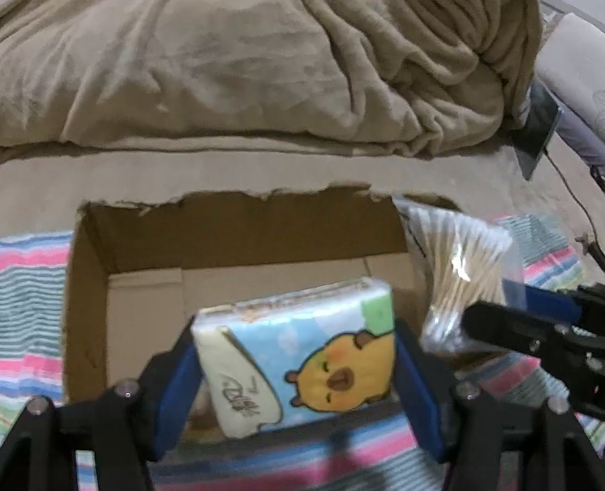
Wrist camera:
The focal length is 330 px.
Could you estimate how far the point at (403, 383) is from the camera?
9.4 cm
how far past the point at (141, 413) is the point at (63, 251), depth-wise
12.7 cm
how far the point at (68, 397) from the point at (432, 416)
13.6 cm
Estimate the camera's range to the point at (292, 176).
35.4 cm
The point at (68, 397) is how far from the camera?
10.1 cm
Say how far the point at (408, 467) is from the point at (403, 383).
13.2 cm
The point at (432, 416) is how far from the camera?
6.9 cm
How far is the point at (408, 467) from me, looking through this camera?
16.9 cm
